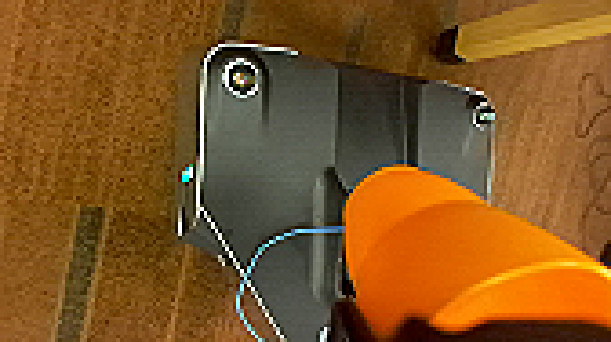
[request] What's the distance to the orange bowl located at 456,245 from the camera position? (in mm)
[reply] It's about 123 millimetres away.
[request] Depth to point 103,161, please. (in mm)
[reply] About 662 millimetres from the camera.
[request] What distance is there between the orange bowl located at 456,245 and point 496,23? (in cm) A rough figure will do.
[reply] My estimate is 91 centimetres.
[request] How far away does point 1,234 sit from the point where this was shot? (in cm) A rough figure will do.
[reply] That's 61 centimetres.
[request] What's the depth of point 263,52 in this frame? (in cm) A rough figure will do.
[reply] The depth is 50 centimetres.
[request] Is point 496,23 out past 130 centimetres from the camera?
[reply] no
